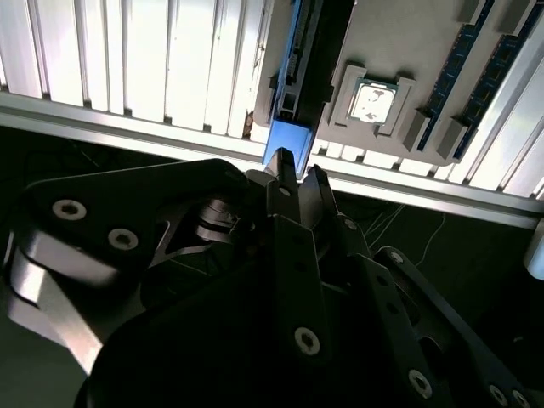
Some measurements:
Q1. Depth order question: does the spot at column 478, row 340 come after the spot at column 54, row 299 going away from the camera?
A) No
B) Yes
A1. B

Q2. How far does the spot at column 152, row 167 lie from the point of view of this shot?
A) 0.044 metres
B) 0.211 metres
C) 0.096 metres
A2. C

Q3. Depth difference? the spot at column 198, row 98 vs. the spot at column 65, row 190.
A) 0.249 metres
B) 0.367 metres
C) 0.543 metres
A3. A

